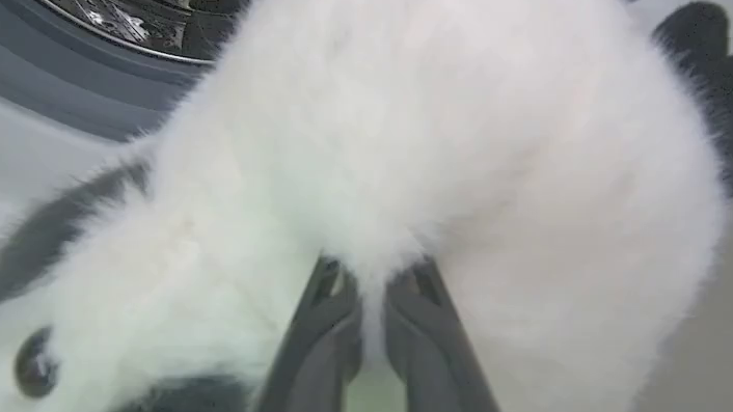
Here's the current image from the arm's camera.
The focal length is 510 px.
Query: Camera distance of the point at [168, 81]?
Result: The depth is 12.8 in.
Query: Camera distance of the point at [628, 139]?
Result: The depth is 3.9 in.
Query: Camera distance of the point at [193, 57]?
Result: The depth is 14.1 in.
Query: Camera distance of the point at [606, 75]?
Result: The depth is 3.8 in.
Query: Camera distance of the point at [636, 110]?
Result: The depth is 3.9 in.
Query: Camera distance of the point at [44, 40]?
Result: The depth is 11.1 in.
